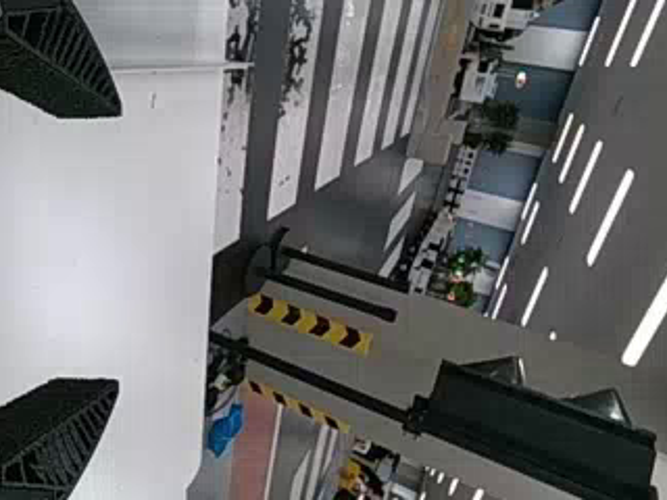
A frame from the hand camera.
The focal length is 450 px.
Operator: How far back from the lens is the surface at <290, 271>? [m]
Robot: 3.366 m
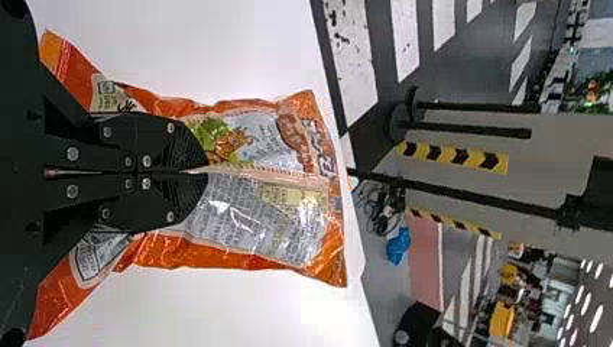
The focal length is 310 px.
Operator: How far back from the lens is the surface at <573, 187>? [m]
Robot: 1.945 m
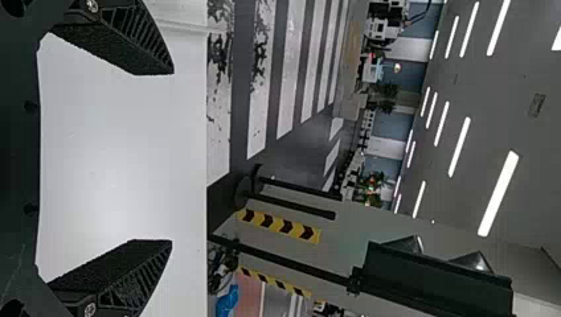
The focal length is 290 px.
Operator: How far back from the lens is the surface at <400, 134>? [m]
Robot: 14.606 m
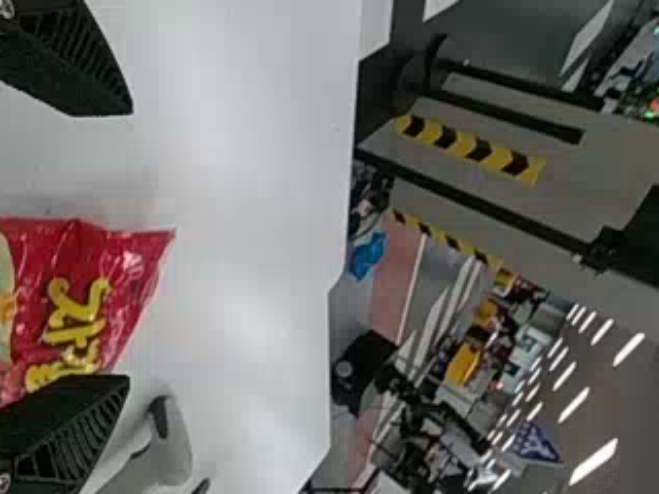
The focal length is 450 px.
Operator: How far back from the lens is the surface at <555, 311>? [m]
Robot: 12.162 m
